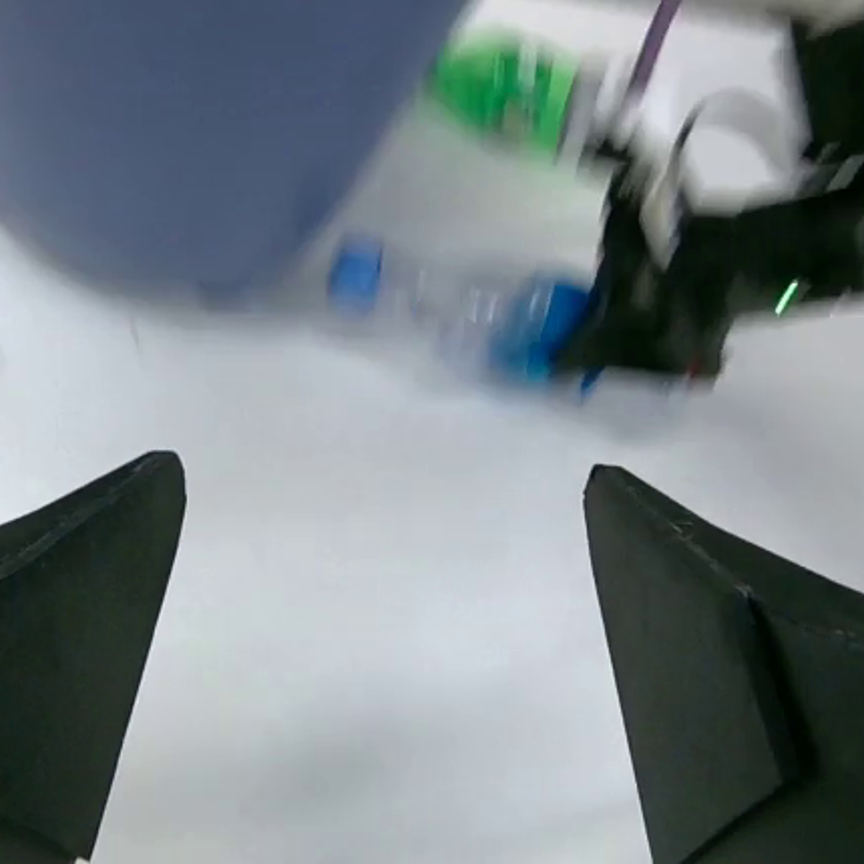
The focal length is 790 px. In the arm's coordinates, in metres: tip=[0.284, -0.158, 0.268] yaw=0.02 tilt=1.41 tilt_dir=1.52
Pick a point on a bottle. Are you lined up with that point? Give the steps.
Bottle: at (499, 326)
Where the gripper would land if it went straight down: (179, 678)
Gap right in the image: about 0.148 m
Gap up in the image: about 0.202 m
Image right, in the arm's axes = (cos(yaw), sin(yaw)) = (cos(0.02), sin(0.02)) = (1.000, 0.020)
Image up, in the arm's axes = (-sin(yaw), cos(yaw)) = (-0.020, 1.000)
Move = gap right * image right + gap up * image up = 0.148 * (1.000, 0.020) + 0.202 * (-0.020, 1.000) = (0.144, 0.205) m
Goal = tip + move = (0.284, -0.158) + (0.144, 0.205) = (0.428, 0.047) m
Distance to move = sqrt(0.144^2 + 0.205^2) = 0.251 m
Lined up (within 0.02 m)? 0.251 >= 0.02, so no
